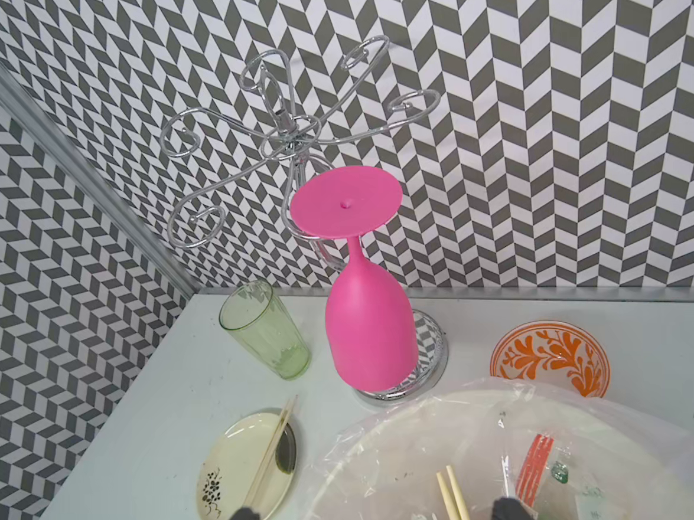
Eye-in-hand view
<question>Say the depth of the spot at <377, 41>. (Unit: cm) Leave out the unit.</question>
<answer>39.7</answer>
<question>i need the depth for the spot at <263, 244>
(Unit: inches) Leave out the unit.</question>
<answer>27.3</answer>
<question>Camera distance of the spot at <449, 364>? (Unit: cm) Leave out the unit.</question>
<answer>52.2</answer>
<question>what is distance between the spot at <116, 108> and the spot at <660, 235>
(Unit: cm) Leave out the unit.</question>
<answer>71.0</answer>
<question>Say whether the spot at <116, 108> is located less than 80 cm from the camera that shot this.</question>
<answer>yes</answer>
